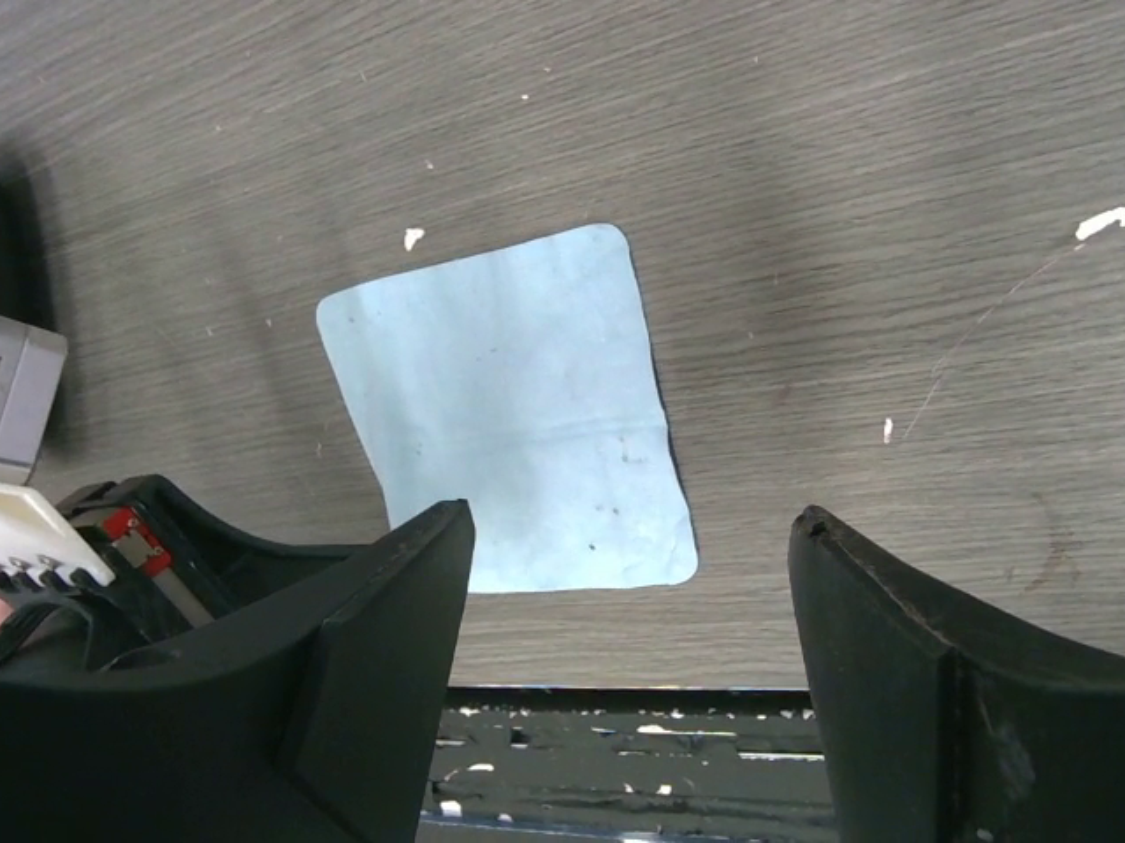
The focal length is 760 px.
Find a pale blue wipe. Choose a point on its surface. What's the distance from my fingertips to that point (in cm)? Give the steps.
Where the fingertips would meet: at (624, 523), depth: about 14.9 cm
Pale blue wipe: at (491, 359), depth: about 28.4 cm
Forward = object depth - fingertip depth = 28.4 - 14.9 = 13.5 cm
Right of the fingertips: about -5.2 cm
Down from the fingertips: about -4.5 cm
Distance = sqrt(forward^2 + right^2 + down^2) = sqrt(13.5^2 + (-5.2)^2 + (-4.5)^2) = 15.2 cm
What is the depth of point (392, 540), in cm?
12.0
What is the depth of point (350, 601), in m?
0.10
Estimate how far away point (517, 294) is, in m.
0.27
